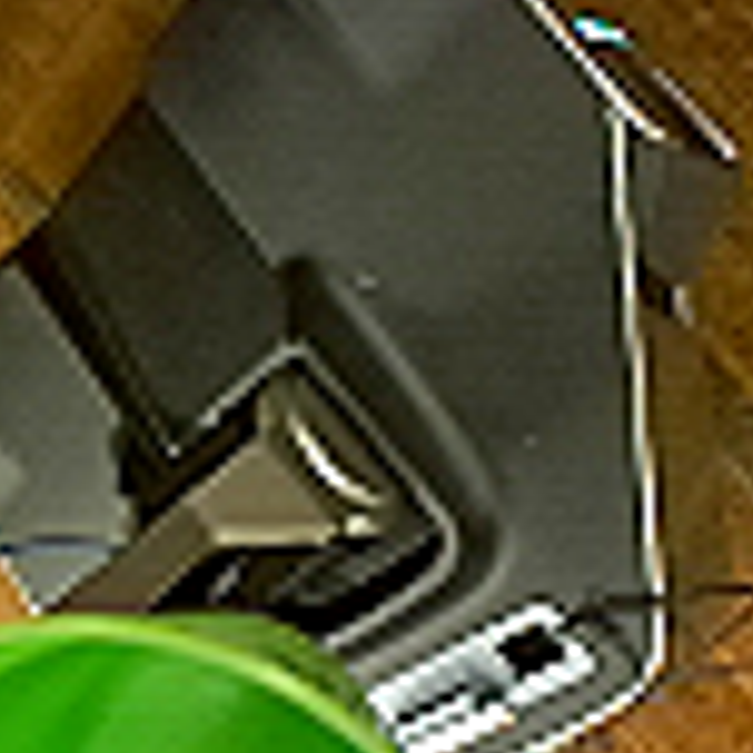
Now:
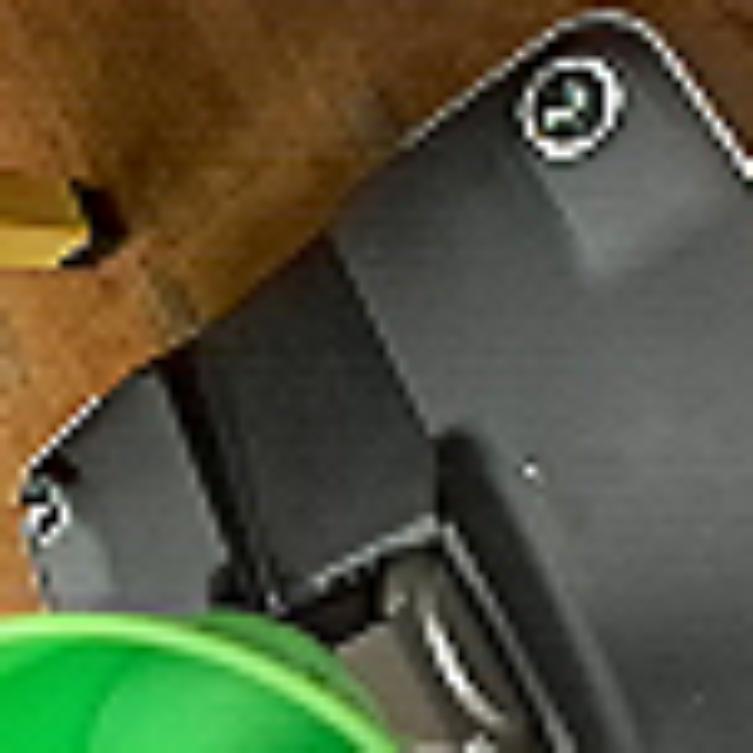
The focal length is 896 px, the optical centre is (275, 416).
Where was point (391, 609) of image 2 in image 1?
[264, 425]
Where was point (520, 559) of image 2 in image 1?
[369, 358]
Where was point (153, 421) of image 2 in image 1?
[24, 309]
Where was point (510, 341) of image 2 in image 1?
[323, 164]
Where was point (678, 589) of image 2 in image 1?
[501, 351]
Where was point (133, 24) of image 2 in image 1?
out of view
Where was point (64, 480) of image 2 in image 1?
out of view
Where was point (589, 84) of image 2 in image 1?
out of view
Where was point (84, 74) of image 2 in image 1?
out of view
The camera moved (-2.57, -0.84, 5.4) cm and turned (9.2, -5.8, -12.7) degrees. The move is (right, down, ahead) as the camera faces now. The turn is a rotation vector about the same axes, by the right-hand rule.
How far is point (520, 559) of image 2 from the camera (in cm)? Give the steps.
In image 1: (369, 358)
Lens distortion: small
With the camera's turn undone = (369, 358) rotated by (-9.2, 5.8, 12.7) degrees = (457, 534)
Disparity in x = 457 - 520 = -63 px
Pixels from centre = 457 - 275 = 182 px
Depth = (focal length * move right - pixels from centre * move ahead) / disparity = (896 * (-2.57) - 182 * 5.4) / (-63) = (-2302.72 - 982.8) / (-63) = -3285.52 / (-63) = 52.2 cm
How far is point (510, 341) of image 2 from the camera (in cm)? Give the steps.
In image 1: (323, 164)
Lens distortion: small
With the camera's turn undone = (323, 164) rotated by (-9.2, 5.8, 12.7) degrees = (449, 337)
Disparity in x = 449 - 510 = -61 px
Pixels from centre = 449 - 275 = 174 px
Depth = (focal length * move right - pixels from centre * move ahead) / disparity = (896 * (-2.57) - 174 * 5.4) / (-61) = (-2302.72 - 939.6) / (-61) = -3242.32 / (-61) = 53.2 cm
